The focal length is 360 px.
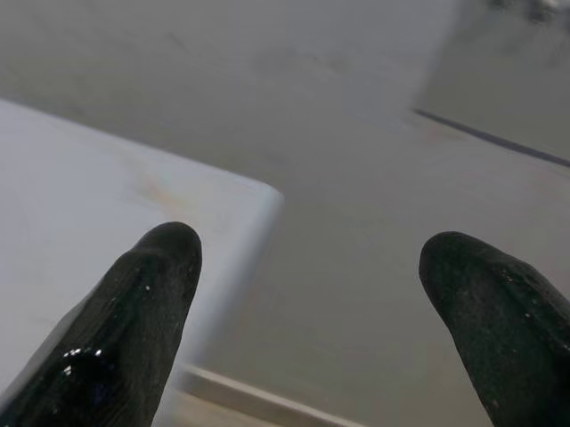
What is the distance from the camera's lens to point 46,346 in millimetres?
58

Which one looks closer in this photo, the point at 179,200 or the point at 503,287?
the point at 503,287

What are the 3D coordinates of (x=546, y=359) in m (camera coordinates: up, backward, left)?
(-0.025, -0.060, -0.043)

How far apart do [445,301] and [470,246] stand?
0.60 inches

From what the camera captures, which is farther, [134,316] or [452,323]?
[452,323]

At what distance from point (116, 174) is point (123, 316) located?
36.9 cm

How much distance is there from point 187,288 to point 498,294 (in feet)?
0.230

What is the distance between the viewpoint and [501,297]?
7.0 centimetres

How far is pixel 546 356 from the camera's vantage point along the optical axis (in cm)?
6.0

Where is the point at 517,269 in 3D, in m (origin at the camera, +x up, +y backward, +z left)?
(-0.012, -0.073, -0.046)

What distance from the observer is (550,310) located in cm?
6.2

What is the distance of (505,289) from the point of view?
0.070 metres

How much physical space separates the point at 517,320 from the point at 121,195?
0.358 meters

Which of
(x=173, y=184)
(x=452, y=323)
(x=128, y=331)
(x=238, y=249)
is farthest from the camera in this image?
(x=173, y=184)

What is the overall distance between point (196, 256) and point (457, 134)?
636 mm

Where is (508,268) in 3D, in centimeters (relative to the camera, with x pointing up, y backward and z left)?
(-1.1, -7.3, -4.4)

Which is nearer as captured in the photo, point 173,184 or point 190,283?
point 190,283

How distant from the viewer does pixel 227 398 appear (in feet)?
3.017

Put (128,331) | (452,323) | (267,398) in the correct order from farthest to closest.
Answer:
(267,398), (452,323), (128,331)

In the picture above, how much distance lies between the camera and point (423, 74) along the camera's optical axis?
0.603 meters

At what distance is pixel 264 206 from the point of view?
406mm

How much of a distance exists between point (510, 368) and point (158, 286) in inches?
2.74

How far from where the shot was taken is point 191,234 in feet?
0.329
